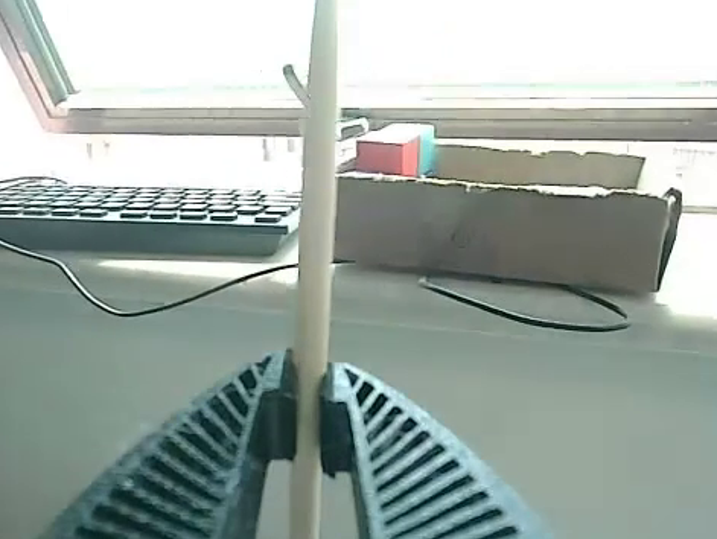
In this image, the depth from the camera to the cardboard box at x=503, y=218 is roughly 340 millimeters.
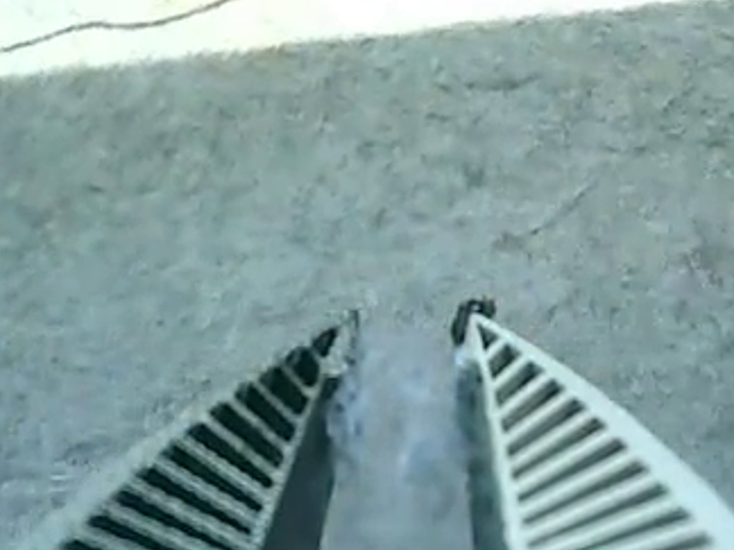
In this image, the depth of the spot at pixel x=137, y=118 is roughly 345 millimeters.
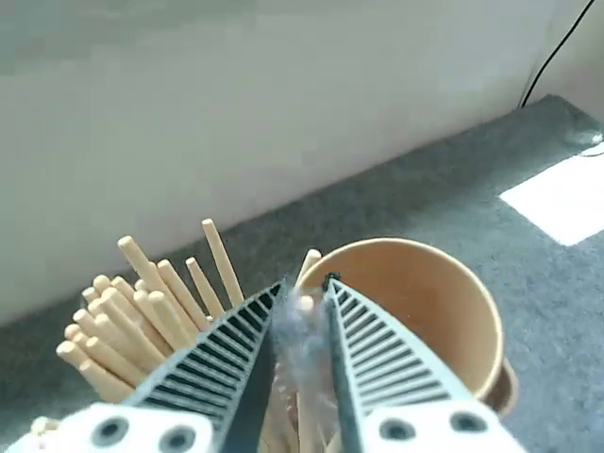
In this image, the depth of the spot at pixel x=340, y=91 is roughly 407 millimeters.
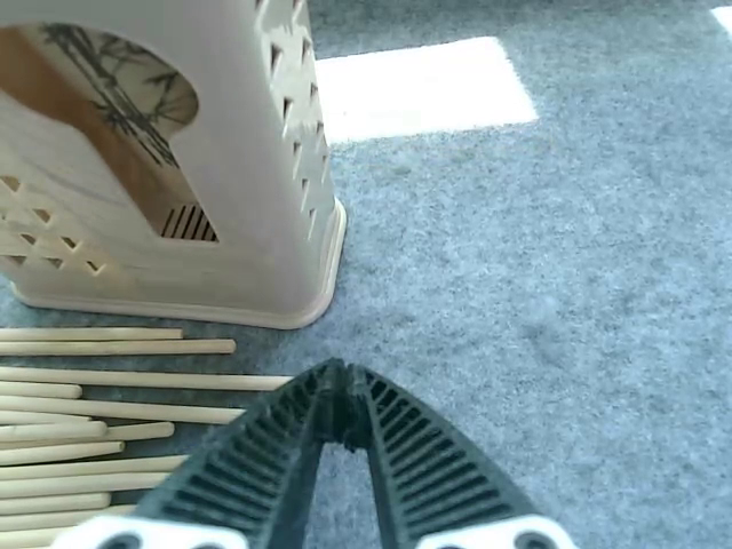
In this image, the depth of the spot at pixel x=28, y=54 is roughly 114 millimeters.
